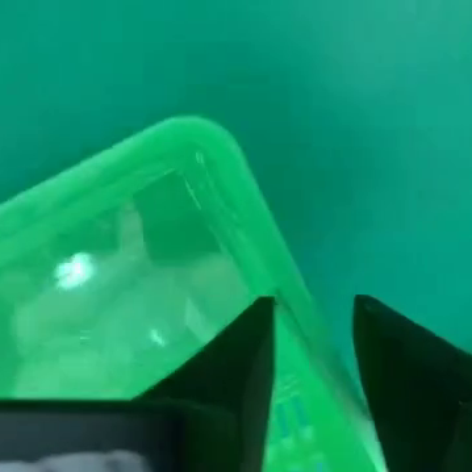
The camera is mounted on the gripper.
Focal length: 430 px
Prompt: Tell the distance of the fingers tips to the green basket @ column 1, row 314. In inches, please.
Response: roughly 3.7 inches

